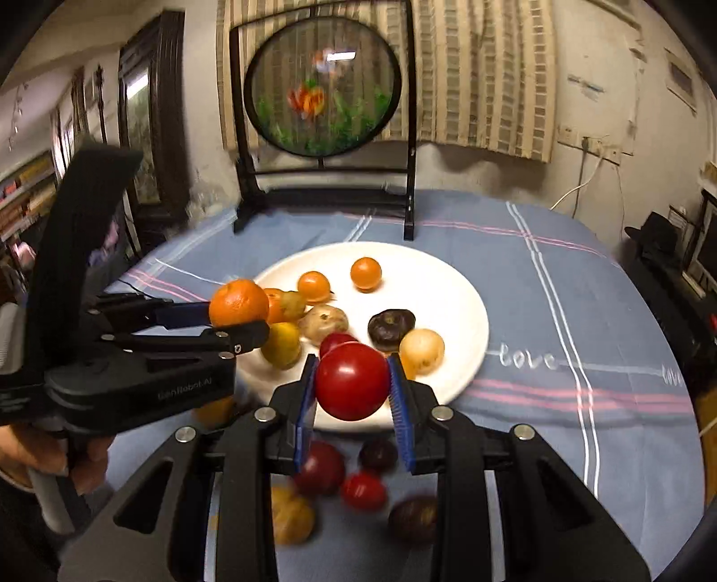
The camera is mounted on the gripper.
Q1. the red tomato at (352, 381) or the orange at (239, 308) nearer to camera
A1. The red tomato

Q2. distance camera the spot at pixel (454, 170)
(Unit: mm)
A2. 980 millimeters

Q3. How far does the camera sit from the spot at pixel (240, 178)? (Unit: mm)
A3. 503 millimeters

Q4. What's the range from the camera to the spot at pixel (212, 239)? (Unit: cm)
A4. 48.3 centimeters

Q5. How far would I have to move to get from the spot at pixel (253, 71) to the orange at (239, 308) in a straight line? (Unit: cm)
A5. 50.1 centimeters

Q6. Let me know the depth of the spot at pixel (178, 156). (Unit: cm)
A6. 117.7 centimeters

